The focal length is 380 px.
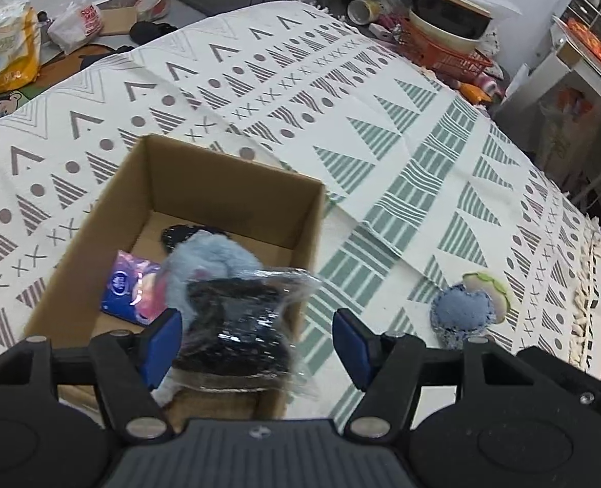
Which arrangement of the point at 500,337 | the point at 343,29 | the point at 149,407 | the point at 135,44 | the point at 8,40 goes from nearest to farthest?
1. the point at 149,407
2. the point at 500,337
3. the point at 343,29
4. the point at 8,40
5. the point at 135,44

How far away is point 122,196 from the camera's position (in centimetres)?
26.6

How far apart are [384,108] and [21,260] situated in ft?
1.611

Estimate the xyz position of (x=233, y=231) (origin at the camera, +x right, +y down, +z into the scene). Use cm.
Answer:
(-6.1, -1.1, 34.5)

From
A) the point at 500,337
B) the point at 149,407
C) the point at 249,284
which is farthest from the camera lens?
the point at 500,337

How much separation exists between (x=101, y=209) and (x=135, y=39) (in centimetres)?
120.1

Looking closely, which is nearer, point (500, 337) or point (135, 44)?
point (500, 337)

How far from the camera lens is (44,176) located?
0.319 metres

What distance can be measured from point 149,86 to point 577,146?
3.107 ft

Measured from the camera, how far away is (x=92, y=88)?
1.265ft

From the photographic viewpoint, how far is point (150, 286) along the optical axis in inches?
10.80

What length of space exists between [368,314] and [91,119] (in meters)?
0.360

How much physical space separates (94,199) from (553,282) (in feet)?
1.929

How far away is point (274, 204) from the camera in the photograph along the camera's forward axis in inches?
12.18

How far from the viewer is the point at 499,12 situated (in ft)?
2.052

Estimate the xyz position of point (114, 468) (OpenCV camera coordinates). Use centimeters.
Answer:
(-2.8, 3.7, 4.8)

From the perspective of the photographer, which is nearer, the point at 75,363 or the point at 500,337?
the point at 75,363

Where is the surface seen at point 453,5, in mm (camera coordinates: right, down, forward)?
(279, -407, 533)

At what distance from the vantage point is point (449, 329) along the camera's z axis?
336 mm

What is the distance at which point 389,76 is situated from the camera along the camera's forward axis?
22.41 inches

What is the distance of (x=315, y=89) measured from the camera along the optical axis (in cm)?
49.5

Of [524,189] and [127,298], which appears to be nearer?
[127,298]

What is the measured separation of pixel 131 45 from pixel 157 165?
3.668 ft
